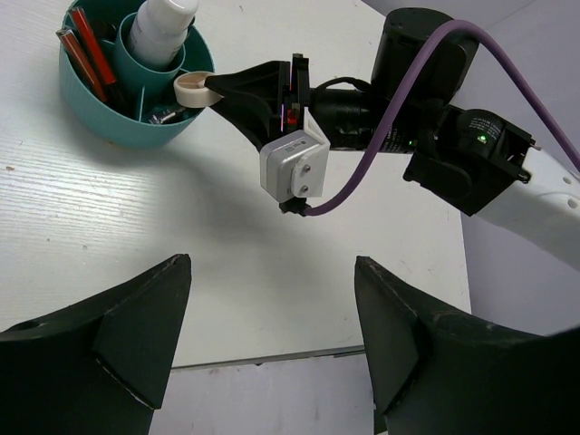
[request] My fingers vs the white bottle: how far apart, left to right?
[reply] 4.2 inches left or so.
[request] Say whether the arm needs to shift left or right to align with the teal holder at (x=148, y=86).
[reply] The teal holder at (x=148, y=86)? left.
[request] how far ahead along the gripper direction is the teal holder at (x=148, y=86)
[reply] 9.6 inches from the fingertips.
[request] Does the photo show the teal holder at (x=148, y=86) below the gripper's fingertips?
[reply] No.
